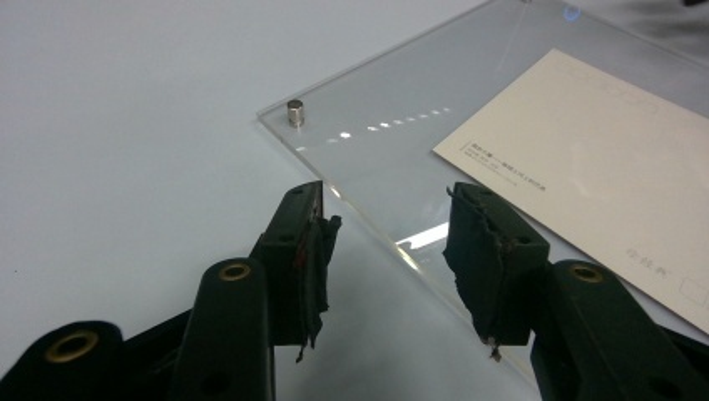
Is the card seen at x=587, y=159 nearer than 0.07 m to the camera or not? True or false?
False
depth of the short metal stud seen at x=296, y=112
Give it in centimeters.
Around 19.0 cm
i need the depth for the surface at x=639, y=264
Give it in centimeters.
Around 14.8 cm
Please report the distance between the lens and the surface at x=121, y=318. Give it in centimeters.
Around 13.0 cm
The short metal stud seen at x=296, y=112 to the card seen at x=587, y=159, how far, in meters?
Around 0.151 m
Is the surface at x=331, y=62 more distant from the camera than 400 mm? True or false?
False
